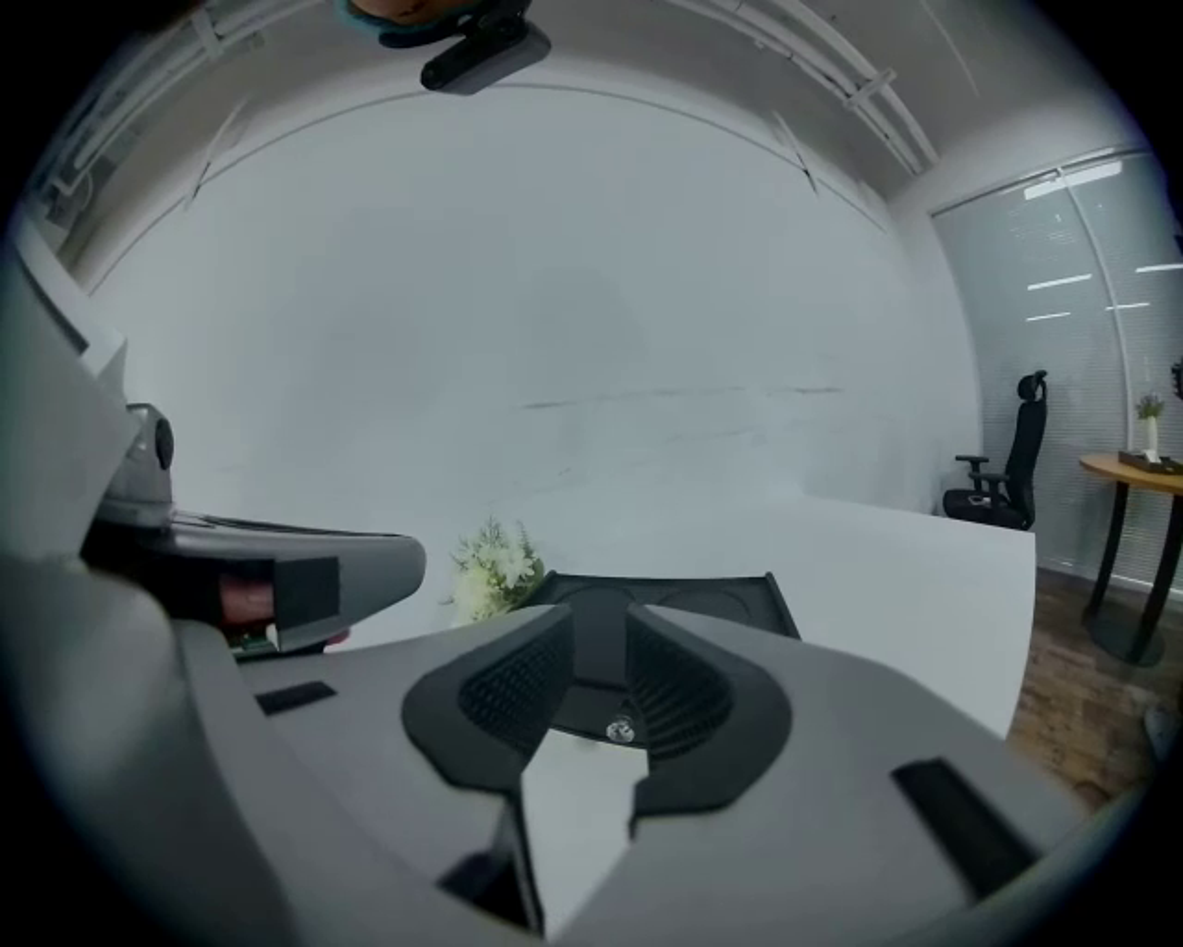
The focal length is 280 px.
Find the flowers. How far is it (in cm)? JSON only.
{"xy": [496, 565], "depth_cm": 34.2}
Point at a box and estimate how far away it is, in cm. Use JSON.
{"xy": [712, 598], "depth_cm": 22.6}
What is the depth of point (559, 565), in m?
0.486
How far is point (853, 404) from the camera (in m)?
0.743
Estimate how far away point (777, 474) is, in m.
0.652
